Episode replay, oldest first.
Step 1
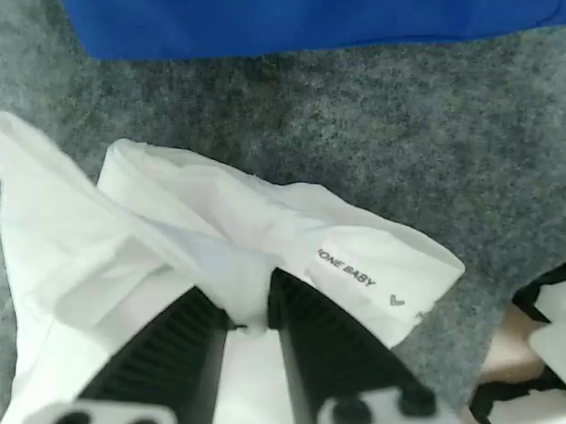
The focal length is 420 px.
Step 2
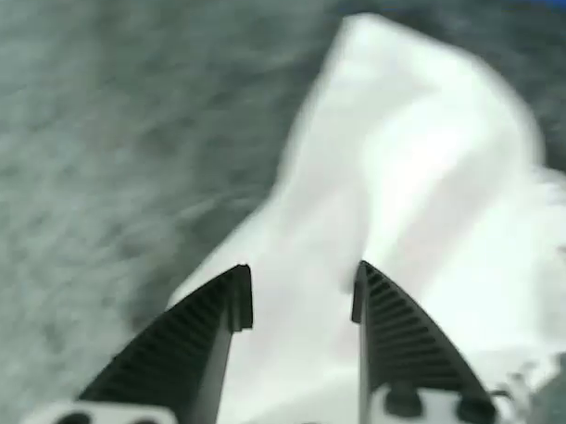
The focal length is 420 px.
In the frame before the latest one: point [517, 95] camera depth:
14.9 cm.
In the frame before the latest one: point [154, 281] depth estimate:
14.9 cm.
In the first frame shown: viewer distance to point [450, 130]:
15.3 cm.
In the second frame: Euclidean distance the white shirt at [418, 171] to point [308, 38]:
6.0 cm.
